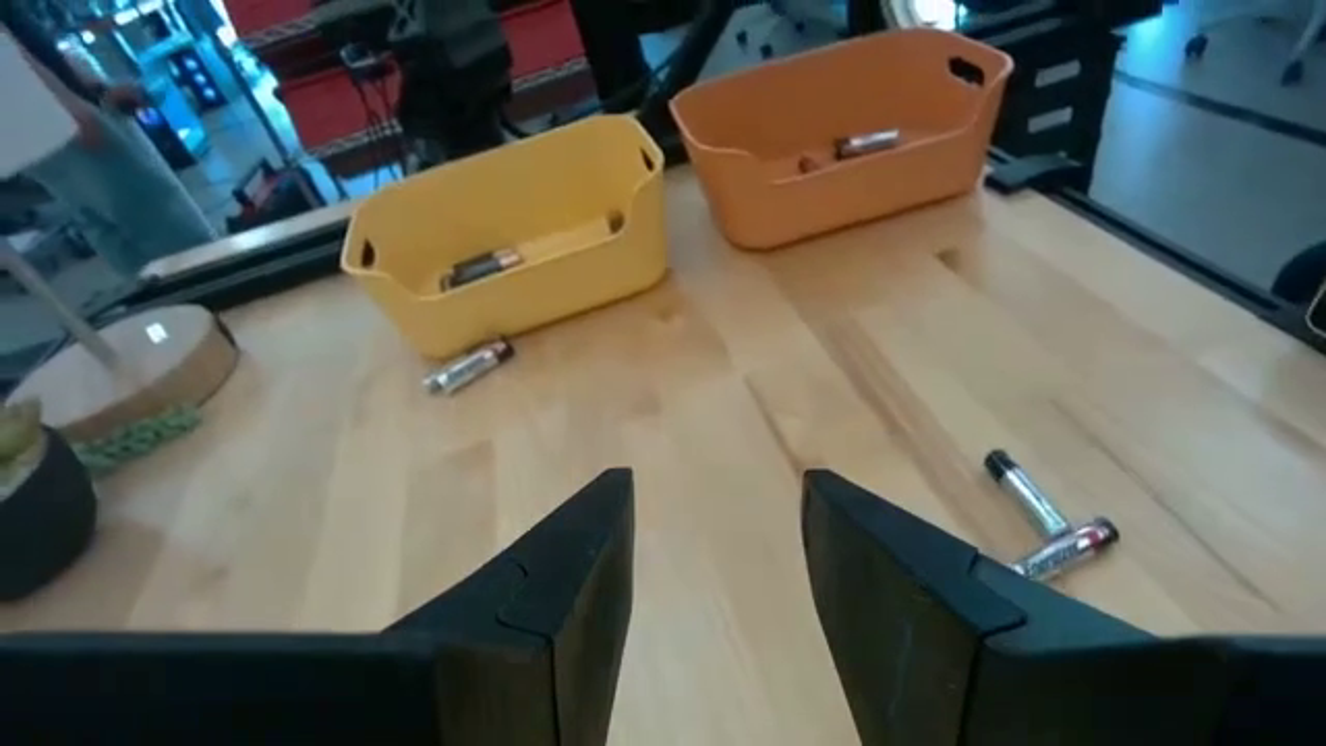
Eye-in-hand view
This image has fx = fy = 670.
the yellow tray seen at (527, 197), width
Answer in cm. 18.7 cm
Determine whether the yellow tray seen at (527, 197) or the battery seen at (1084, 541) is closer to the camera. the battery
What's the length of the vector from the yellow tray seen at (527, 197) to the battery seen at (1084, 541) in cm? 41.7 cm
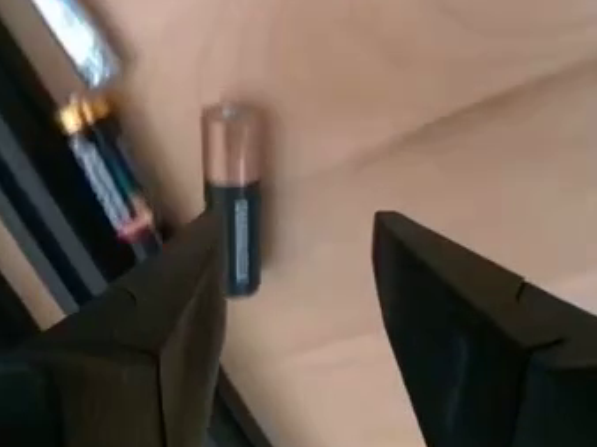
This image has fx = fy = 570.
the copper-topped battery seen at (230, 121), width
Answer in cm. 1.4 cm
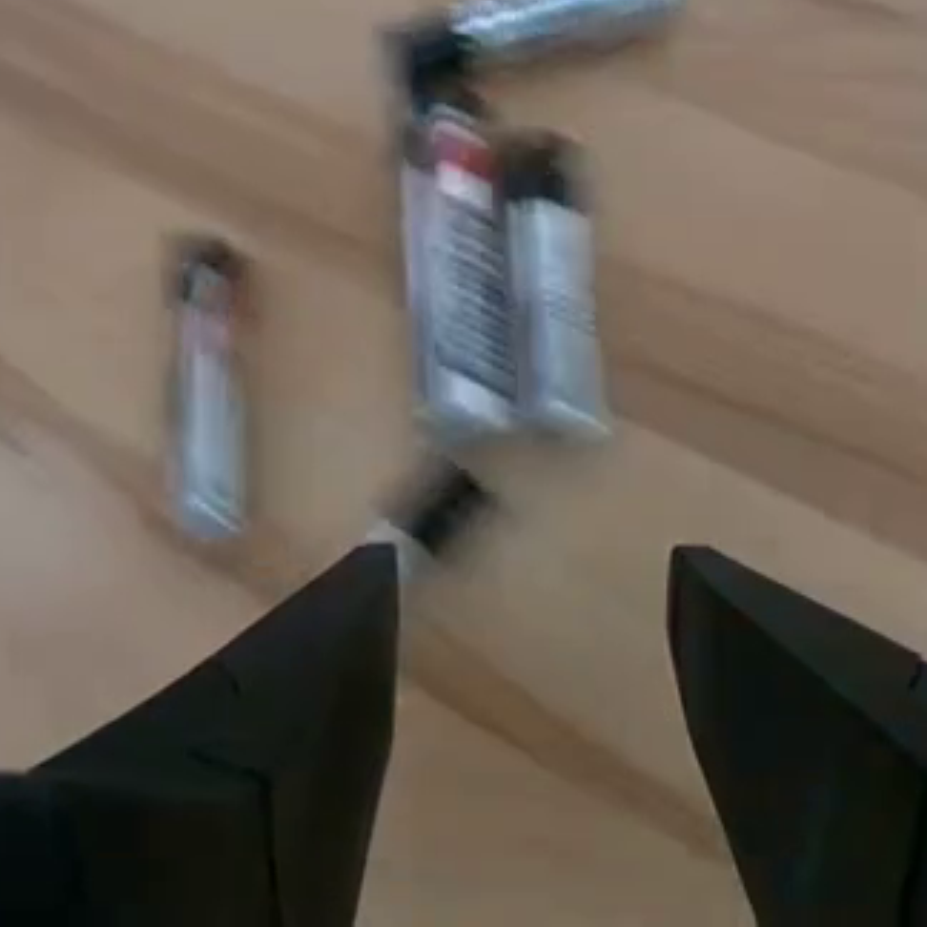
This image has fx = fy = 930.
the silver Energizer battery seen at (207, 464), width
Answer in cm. 1.1 cm
